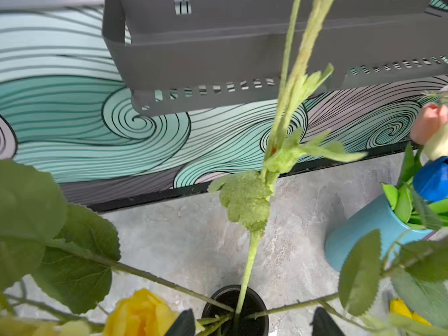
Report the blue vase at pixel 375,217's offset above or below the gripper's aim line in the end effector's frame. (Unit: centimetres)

down 9.5 cm

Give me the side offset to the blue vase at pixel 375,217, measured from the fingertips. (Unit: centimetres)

right 18.0 cm

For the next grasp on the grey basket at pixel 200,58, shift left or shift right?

left

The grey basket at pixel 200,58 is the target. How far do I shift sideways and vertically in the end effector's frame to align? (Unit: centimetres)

left 4.0 cm / up 9.5 cm

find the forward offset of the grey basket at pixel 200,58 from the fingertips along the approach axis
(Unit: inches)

about 5.2 in

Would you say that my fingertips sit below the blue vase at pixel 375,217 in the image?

yes

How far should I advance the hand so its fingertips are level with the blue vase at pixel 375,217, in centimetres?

about 21.4 cm

